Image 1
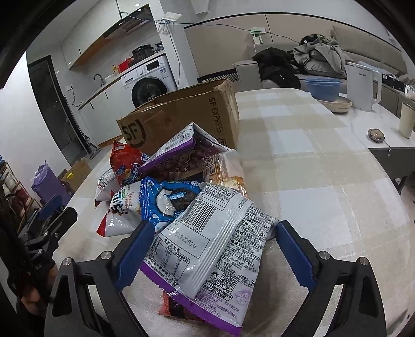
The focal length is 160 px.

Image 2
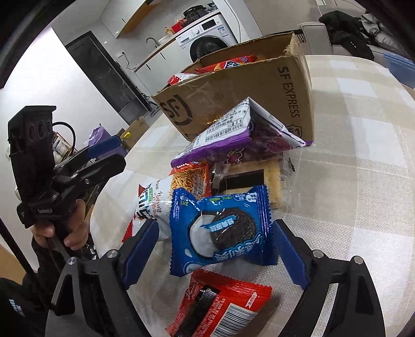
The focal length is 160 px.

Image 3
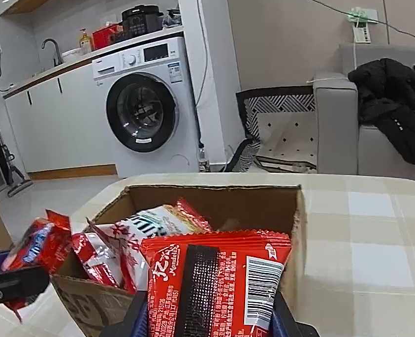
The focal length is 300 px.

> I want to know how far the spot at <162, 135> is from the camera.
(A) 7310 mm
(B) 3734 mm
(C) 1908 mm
C
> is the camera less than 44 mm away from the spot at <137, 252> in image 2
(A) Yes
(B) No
B
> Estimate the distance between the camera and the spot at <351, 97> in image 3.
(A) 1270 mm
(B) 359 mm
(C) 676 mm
A
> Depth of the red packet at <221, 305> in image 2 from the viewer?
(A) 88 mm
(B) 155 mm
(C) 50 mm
A
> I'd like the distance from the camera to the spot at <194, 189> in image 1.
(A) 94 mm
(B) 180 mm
B
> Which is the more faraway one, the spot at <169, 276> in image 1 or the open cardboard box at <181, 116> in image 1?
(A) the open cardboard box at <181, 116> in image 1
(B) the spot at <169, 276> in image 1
A
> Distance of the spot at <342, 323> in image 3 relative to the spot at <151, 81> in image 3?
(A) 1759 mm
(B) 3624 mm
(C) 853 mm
A
